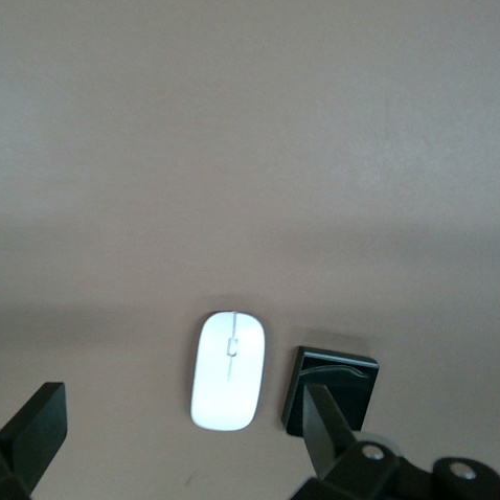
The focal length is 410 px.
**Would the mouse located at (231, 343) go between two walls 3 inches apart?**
Yes

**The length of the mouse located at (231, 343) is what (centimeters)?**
10.9 centimeters

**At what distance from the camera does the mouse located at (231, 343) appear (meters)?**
0.346 meters

